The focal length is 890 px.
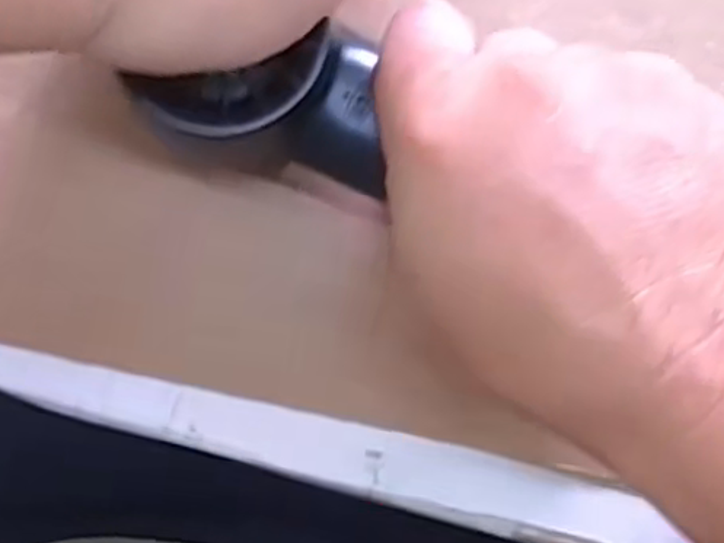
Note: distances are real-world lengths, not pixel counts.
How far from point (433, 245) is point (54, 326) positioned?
0.139 metres

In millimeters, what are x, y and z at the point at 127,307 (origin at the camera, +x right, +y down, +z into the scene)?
(-77, 12, 299)

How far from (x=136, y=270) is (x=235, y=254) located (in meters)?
0.033

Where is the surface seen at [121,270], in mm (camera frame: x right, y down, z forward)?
(-79, 0, 297)

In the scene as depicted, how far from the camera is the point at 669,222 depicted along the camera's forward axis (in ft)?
0.676

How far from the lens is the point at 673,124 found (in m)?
0.215

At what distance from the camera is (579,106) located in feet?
0.699

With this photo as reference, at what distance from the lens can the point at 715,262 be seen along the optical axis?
0.671 ft

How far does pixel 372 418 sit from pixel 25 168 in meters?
0.139

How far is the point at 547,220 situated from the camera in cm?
20.5

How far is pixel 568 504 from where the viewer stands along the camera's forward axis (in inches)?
11.64

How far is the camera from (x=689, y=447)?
19.8 cm

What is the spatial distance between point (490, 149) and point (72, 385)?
161mm

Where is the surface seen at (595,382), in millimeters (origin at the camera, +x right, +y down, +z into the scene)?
(55, 26, 206)

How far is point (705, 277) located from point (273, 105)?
0.115 meters

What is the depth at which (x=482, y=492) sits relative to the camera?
0.974 ft

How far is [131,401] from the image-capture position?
291 millimetres

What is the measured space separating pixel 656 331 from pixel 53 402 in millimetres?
190
